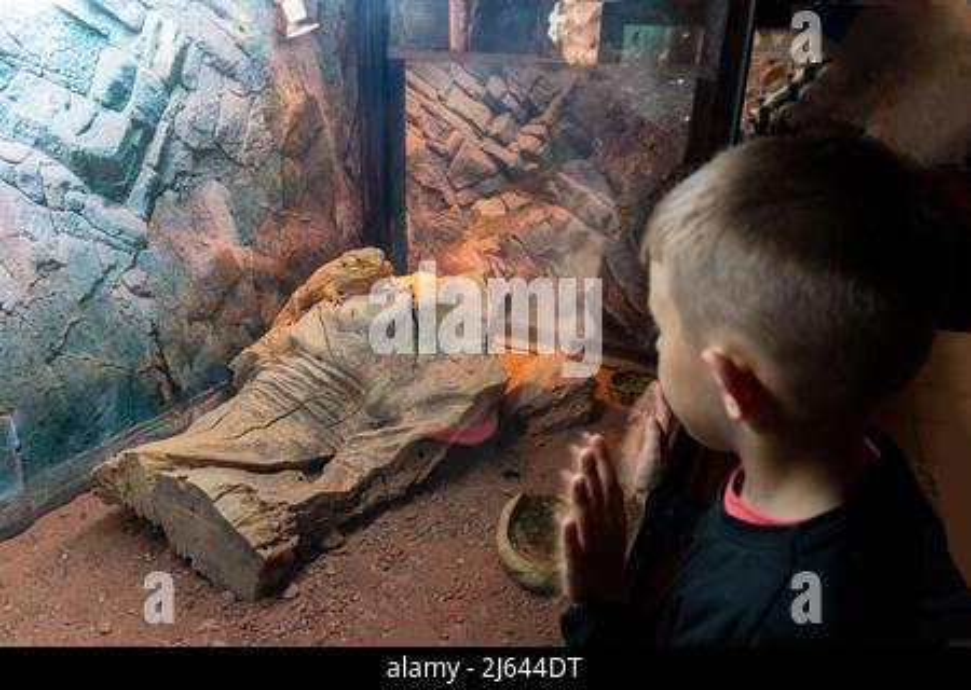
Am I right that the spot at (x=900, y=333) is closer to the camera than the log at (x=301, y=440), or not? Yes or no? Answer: yes
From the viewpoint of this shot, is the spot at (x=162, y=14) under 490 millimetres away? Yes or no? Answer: no
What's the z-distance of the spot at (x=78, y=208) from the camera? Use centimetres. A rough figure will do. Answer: 96 centimetres
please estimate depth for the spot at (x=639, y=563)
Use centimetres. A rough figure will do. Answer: 77 centimetres
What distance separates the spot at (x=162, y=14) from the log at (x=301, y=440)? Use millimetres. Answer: 454 millimetres
